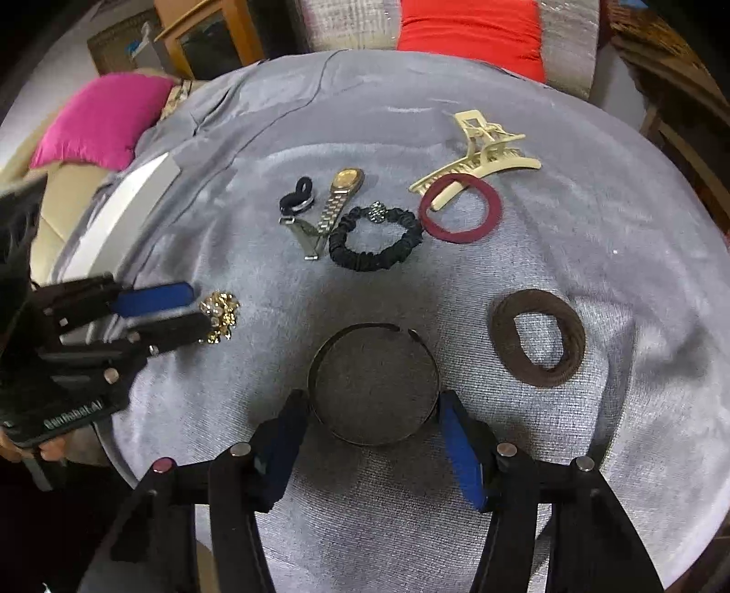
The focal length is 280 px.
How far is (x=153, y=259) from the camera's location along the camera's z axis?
0.216m

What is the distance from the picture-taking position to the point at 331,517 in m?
0.106

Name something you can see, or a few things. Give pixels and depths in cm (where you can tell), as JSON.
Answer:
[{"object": "dark open bangle", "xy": [374, 386]}, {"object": "brooch", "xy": [221, 314], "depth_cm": 16.4}, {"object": "brown hair tie", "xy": [539, 337]}]

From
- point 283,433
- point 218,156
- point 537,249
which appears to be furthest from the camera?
point 218,156

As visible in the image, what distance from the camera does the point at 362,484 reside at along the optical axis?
0.112 meters

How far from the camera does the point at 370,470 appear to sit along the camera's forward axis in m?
0.114

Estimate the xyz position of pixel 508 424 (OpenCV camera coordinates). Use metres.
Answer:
(0.063, 0.046, 0.110)

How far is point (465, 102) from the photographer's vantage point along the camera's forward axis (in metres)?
0.277

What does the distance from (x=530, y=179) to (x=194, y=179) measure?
1.243ft

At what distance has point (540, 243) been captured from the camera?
153mm

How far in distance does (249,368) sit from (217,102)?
2.258 ft

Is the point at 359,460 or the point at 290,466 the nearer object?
the point at 290,466

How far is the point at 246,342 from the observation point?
0.508ft

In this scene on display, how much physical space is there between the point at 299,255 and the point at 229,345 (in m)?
0.074

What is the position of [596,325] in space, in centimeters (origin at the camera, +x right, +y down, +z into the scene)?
(12.0, 0.2, 11.3)

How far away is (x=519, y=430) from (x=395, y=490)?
6.2 cm

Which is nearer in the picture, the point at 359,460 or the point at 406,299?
the point at 359,460

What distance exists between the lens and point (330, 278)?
16.3cm
